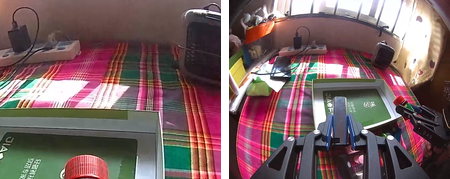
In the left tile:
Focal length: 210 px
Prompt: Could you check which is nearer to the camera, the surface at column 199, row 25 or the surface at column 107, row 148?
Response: the surface at column 107, row 148

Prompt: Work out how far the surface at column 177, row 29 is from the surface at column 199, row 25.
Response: 200 millimetres

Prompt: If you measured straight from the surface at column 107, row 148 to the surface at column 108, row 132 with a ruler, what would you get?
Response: 25 millimetres

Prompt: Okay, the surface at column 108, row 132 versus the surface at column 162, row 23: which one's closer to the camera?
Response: the surface at column 108, row 132

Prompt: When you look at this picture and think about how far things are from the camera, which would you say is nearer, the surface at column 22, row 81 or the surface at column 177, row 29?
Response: the surface at column 22, row 81

